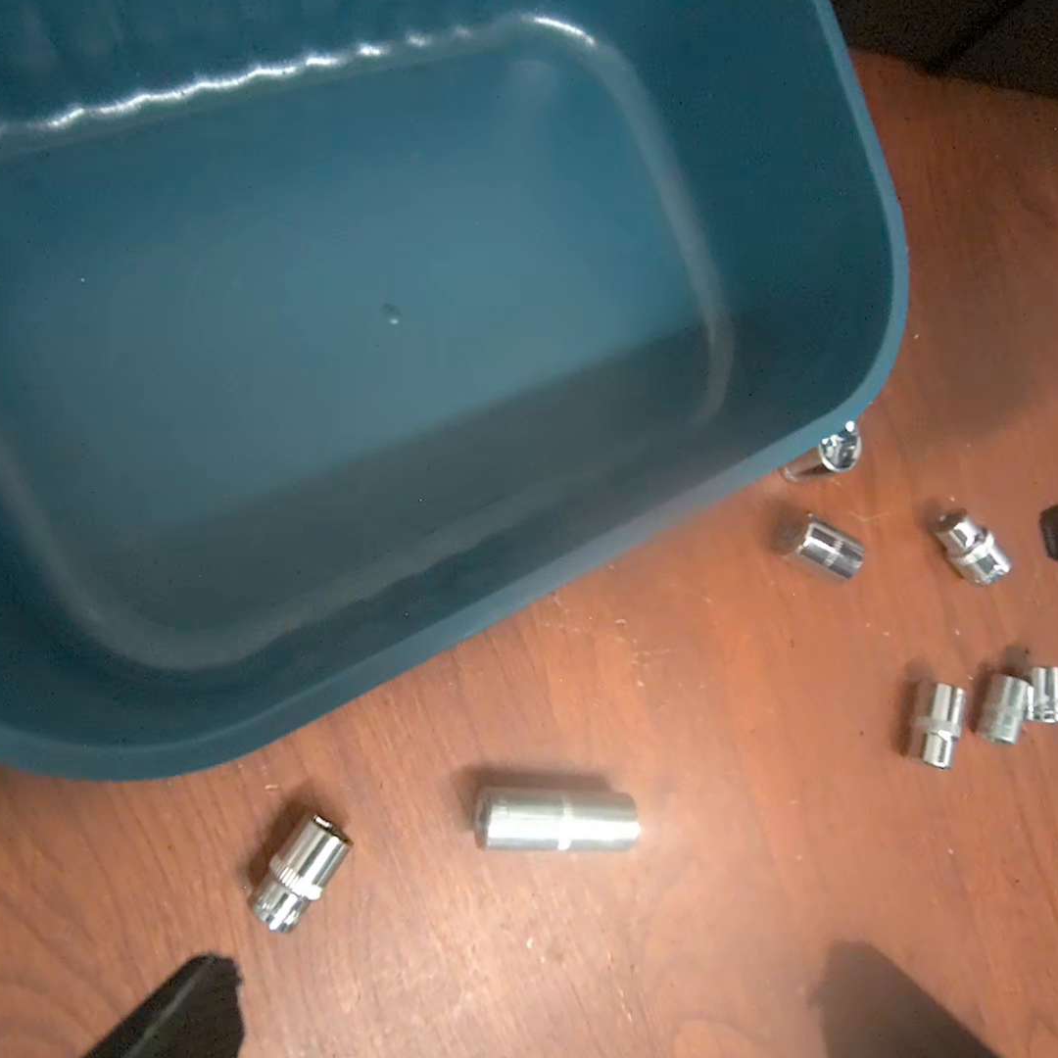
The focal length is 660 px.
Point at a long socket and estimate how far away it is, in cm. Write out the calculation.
Position in the image: (558, 818)
Endpoints: (474, 817), (640, 821)
Apparent size = sqrt((640 - 474)^2 + (821 - 817)^2) = 166 px
Real size: about 5.0 cm
Depth = focal length * real size / apparent size = 660 * 5.0 / 166 = 19.9 cm
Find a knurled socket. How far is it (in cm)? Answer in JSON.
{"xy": [303, 871], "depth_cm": 16.9}
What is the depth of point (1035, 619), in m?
0.284
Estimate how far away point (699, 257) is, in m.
0.228
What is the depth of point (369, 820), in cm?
18.9
